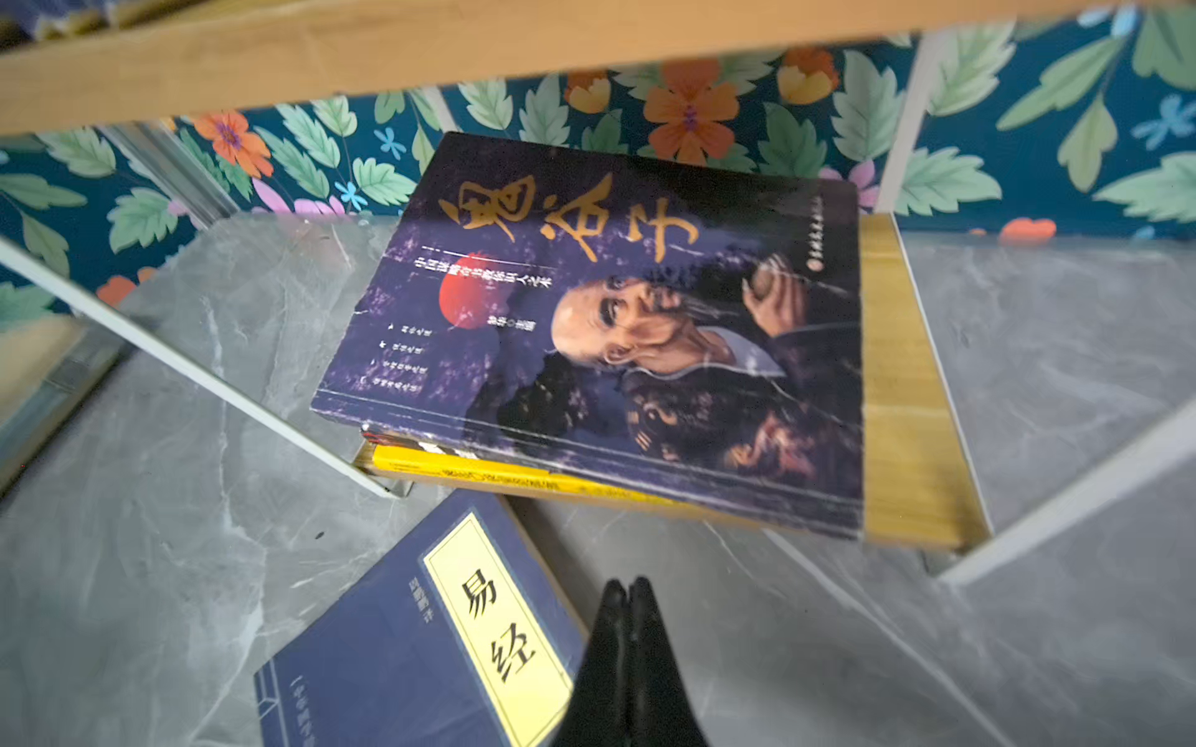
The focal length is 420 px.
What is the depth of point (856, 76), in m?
0.277
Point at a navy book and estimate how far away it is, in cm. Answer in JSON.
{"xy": [442, 657], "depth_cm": 18.7}
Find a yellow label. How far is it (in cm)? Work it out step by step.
Location: (525, 678)
Edge pixels: (464, 646), (532, 614)
Size in pixels = √((532 − 464)² + (646 − 614)²) = 75 px
True size ≈ 3.3 cm
Depth = focal length × true size / size in pixels = 420 × 3.3 / 75 = 18.5 cm
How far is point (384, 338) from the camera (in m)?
0.185
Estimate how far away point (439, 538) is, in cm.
21.2
